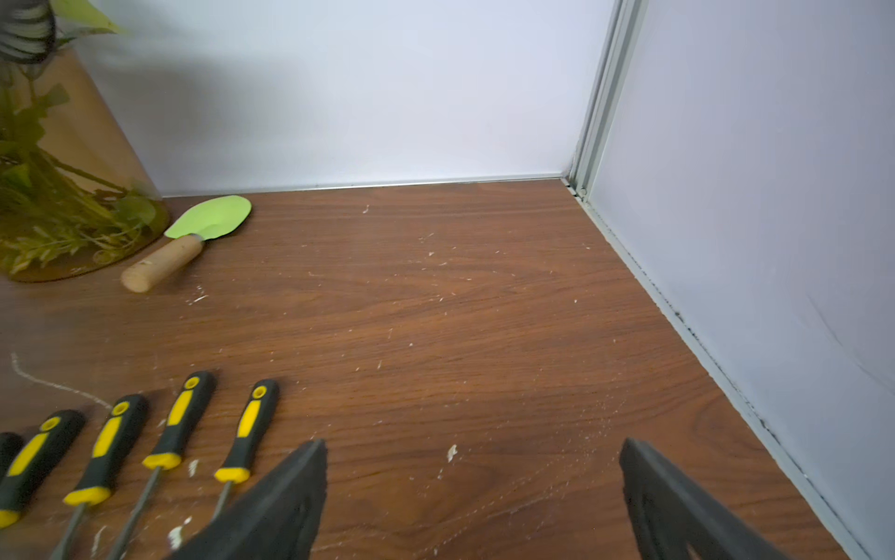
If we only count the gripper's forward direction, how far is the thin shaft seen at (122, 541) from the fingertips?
about 3.7 cm

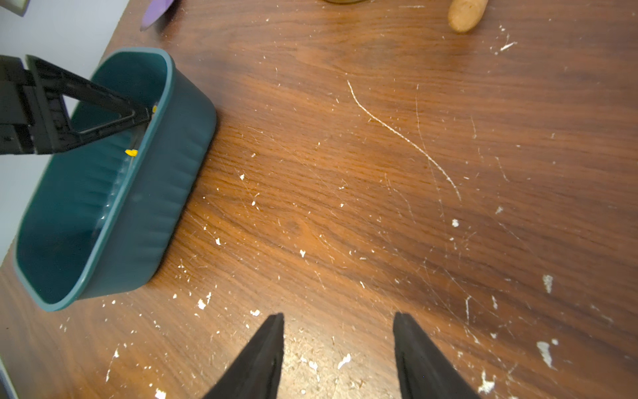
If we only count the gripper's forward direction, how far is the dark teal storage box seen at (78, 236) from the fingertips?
about 17.2 cm

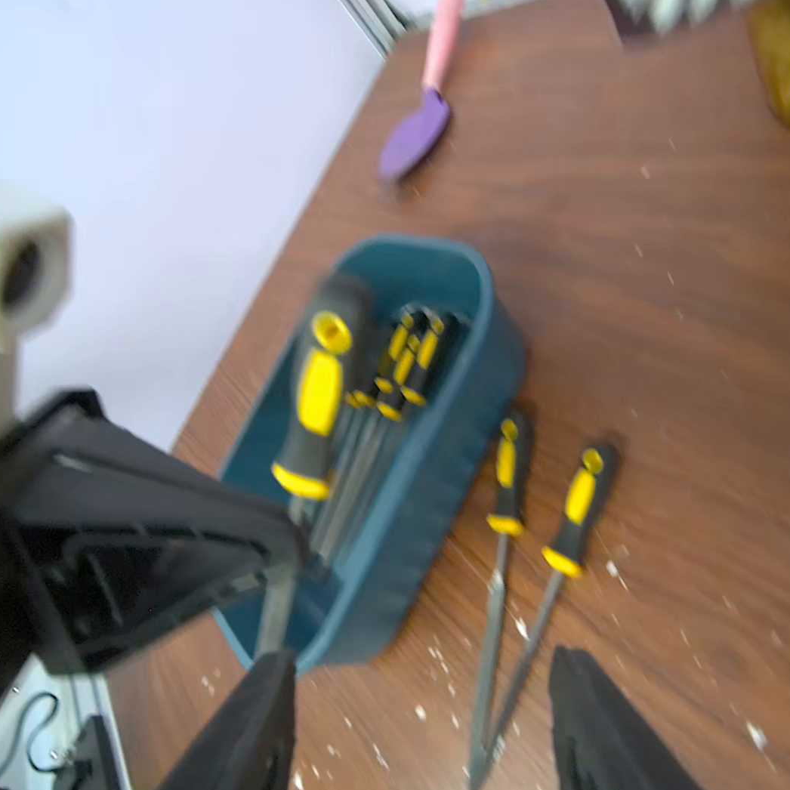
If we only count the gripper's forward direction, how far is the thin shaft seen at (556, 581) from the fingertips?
about 12.5 cm

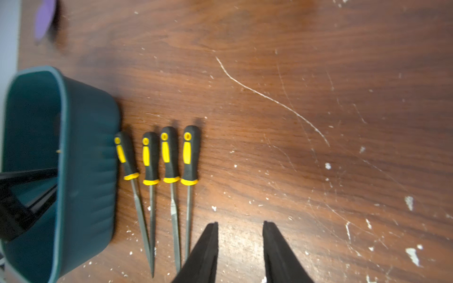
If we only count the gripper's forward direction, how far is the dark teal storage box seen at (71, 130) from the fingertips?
about 9.8 cm

